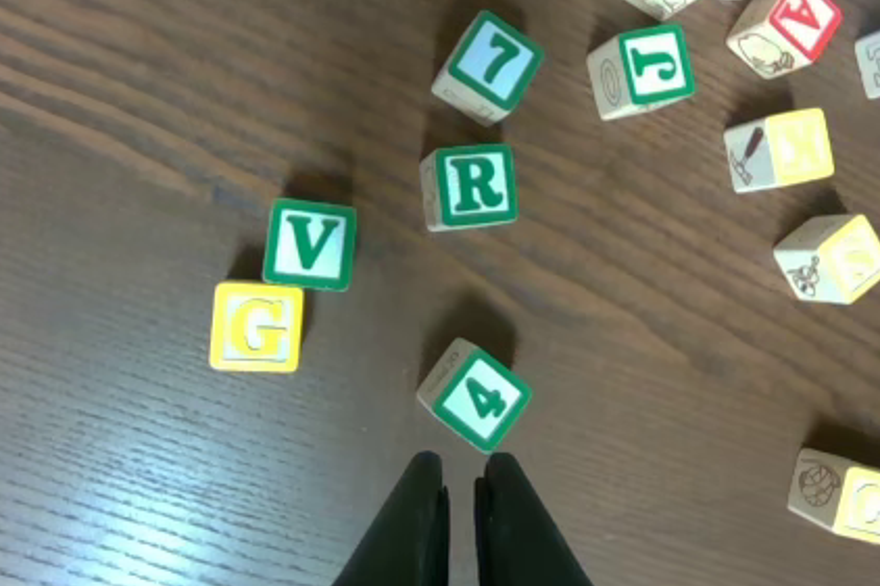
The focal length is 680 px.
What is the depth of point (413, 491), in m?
0.080
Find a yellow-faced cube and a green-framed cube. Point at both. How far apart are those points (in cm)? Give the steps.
Yellow-faced cube: pixel (259, 309), depth ≈ 23.7 cm
Green-framed cube: pixel (311, 228), depth ≈ 24.2 cm
Offset across the image ≈ 3.3 cm
Depth offset = 24.2 - 23.7 = 0.5 cm
Straight-line distance = √(offset across the image² + depth offset²) = √(3.3² + 0.5²) = 3.3 cm
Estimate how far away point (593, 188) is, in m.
0.300
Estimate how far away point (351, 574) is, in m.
0.062
